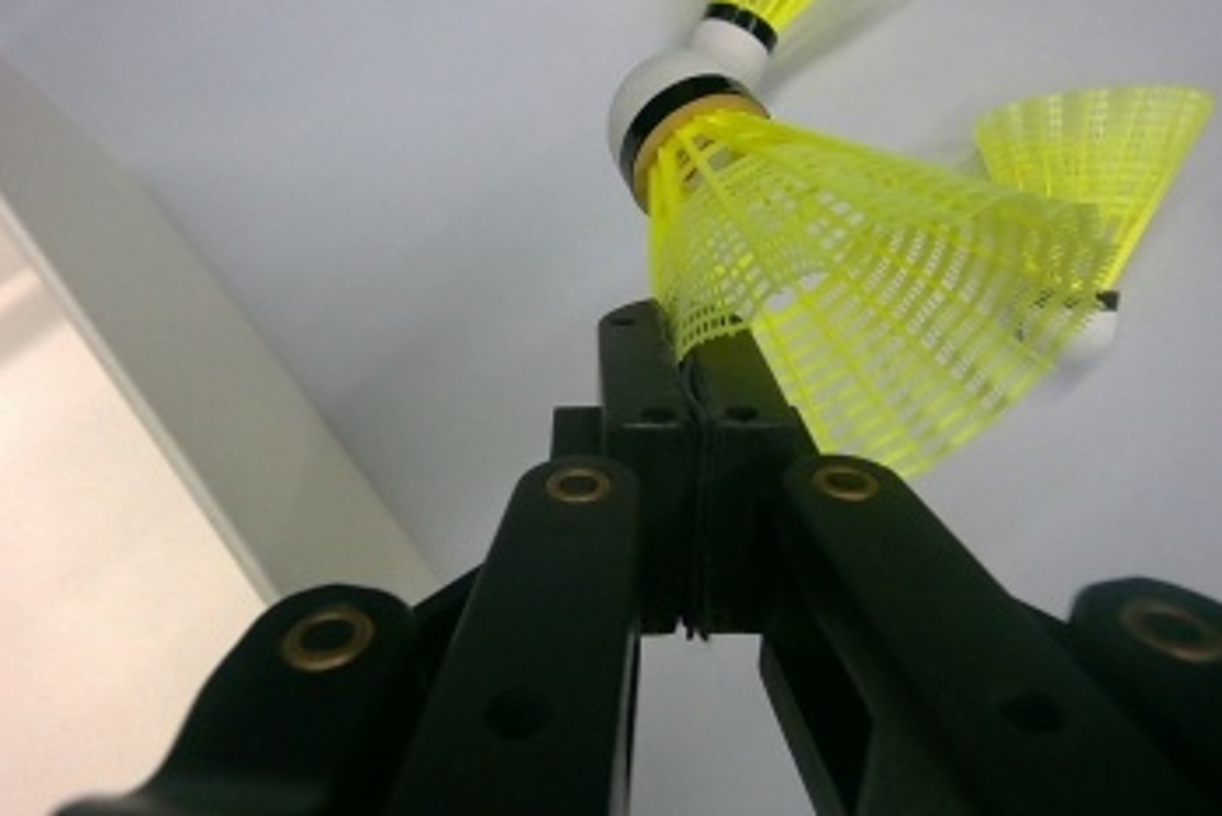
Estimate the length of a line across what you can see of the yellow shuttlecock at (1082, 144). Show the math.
Actual size ≈ 5.2 cm
Opposite edges: (1013, 105), (1165, 192)
Size in the image = √((1165 − 1013)² + (192 − 105)²) = 175 px
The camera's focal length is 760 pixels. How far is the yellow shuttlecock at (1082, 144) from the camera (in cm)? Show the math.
Distance from the camera = focal length × actual size ÷ size in the image = 760 × 5.2 ÷ 175 = 22.6 cm
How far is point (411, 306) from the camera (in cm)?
24.9
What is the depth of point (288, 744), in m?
0.052
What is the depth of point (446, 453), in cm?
24.1
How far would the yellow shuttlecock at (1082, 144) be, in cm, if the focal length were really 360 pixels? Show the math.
Distance from the camera = focal length × actual size ÷ size in the image = 360 × 5.2 ÷ 175 = 10.7 cm
